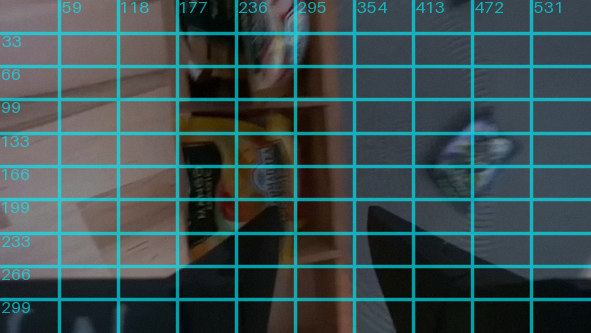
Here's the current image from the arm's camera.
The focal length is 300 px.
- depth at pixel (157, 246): 17.3 centimeters.
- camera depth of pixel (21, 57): 14.8 centimeters.
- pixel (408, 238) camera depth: 7.8 centimeters.
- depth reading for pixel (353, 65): 20.4 centimeters.
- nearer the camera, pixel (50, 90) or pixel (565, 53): Pixel (50, 90).
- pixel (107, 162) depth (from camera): 16.2 centimeters.
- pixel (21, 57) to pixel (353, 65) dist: 18.5 centimeters.
